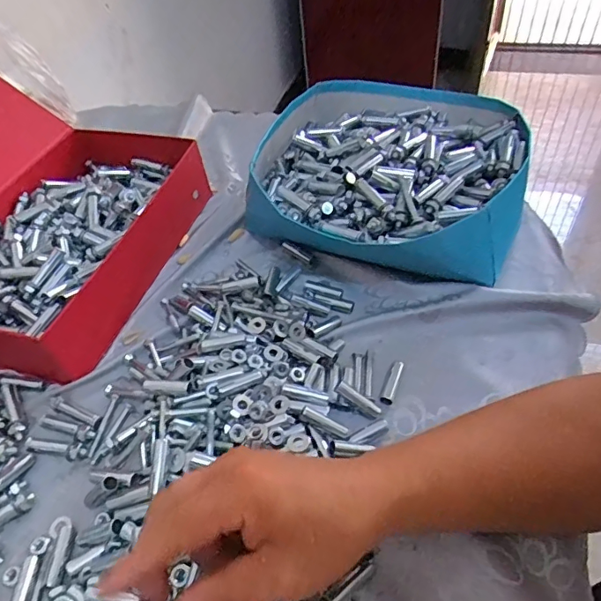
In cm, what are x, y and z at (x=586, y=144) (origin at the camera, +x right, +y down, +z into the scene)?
(136.5, -74.7, 236.2)

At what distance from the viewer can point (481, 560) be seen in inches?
13.03

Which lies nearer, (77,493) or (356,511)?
(356,511)

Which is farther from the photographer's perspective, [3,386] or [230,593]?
[3,386]

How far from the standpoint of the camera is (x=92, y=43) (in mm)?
1135

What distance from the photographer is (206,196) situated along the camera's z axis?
23.92 inches

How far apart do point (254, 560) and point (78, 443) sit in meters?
0.226

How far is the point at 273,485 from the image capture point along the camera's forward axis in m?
0.251

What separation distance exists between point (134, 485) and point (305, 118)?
0.468 m

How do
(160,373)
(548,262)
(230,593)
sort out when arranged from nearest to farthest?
(230,593)
(160,373)
(548,262)

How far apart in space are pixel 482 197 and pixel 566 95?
245.6cm

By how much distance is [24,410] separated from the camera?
1.431 feet

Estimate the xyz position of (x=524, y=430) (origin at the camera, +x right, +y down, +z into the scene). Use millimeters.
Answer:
(140, 81, 309)

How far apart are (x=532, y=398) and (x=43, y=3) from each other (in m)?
1.214

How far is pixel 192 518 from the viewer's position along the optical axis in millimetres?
243

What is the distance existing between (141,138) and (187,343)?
0.929ft

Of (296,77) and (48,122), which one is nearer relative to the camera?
(48,122)

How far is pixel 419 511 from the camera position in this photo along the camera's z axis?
0.916 feet

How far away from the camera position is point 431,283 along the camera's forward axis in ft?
1.605

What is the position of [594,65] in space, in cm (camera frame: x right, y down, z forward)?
(137.5, -109.9, 231.4)

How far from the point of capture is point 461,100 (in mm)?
592

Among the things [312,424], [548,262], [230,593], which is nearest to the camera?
[230,593]

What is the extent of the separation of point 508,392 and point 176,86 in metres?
1.539
